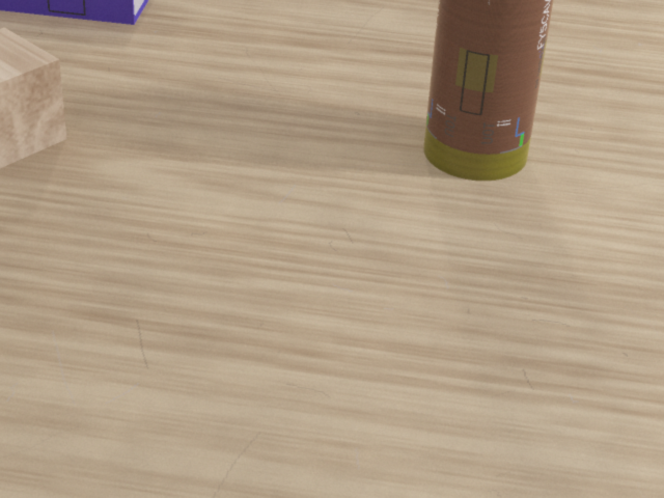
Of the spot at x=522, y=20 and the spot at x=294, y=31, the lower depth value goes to the spot at x=522, y=20.
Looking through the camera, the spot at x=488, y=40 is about 0.553 m away.
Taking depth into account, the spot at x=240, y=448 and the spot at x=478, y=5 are 0.222 m apart.
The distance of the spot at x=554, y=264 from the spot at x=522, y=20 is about 0.107 m.
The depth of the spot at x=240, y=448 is 0.450 m.
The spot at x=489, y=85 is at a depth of 0.566 m.
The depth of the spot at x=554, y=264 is 0.547 m.
